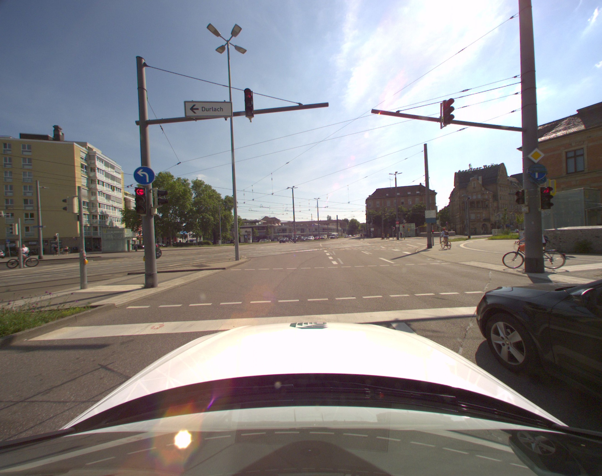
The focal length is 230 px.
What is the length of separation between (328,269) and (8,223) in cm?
6821

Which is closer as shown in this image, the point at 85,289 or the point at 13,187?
the point at 85,289

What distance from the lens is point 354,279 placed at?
26.6 ft

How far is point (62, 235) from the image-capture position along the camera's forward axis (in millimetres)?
46376

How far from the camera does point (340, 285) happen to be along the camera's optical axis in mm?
7140

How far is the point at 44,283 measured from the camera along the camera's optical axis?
936 cm

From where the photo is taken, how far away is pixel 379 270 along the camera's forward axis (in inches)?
397

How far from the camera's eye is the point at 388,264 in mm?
12081

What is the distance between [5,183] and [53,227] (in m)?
11.2

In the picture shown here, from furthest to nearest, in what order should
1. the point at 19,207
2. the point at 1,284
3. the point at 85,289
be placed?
the point at 19,207 → the point at 1,284 → the point at 85,289

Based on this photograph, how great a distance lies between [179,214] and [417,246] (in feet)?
189

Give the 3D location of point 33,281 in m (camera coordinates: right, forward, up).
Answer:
(-11.93, 9.90, -1.93)

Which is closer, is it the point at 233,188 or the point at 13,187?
the point at 233,188

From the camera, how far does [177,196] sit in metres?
56.6

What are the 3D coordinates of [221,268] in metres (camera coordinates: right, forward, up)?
(-4.15, 11.16, -1.55)

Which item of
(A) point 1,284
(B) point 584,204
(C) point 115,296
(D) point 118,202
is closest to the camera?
(C) point 115,296

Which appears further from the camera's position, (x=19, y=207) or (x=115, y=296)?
(x=19, y=207)

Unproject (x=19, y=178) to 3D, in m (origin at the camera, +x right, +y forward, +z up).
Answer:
(-56.58, 44.66, 11.41)

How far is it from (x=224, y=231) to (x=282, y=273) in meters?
70.6

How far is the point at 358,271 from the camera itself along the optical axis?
977cm

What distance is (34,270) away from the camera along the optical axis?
49.2ft

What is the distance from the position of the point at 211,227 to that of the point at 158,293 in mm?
63404

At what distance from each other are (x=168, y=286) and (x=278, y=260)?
8620 millimetres
